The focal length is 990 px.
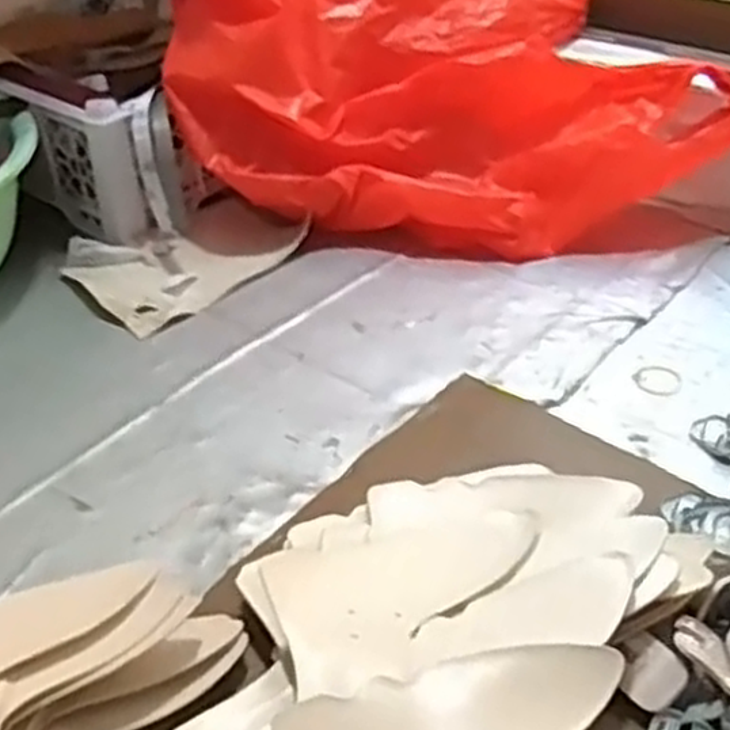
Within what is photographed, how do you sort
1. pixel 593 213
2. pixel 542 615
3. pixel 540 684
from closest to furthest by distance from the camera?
pixel 540 684 < pixel 542 615 < pixel 593 213

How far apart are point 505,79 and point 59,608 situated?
1.900ft

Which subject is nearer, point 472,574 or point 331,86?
point 472,574

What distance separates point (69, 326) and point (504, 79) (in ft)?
1.362

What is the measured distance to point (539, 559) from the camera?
48.9 cm

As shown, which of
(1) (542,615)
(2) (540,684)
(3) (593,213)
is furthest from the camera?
(3) (593,213)

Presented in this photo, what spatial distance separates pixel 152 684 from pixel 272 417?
230mm

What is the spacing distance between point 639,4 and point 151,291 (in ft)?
1.729

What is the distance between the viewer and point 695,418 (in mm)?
649

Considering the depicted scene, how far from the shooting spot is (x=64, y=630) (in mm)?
469

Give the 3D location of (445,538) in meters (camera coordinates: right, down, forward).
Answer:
(0.041, 0.088, 0.505)

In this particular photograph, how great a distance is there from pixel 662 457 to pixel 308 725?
0.317 m

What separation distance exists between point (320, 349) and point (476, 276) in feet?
0.513

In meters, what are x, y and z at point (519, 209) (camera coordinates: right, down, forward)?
(0.127, -0.128, 0.809)

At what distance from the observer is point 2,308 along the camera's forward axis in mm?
796

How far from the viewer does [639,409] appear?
66.6 centimetres

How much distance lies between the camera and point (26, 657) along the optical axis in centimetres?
45.4

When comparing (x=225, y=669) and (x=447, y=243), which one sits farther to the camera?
(x=447, y=243)

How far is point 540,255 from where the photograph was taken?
83.2cm

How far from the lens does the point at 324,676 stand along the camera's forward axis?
423mm

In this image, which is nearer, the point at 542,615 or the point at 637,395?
the point at 542,615

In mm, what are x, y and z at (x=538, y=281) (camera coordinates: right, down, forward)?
(140, -68, 795)

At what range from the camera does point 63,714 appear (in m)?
0.465
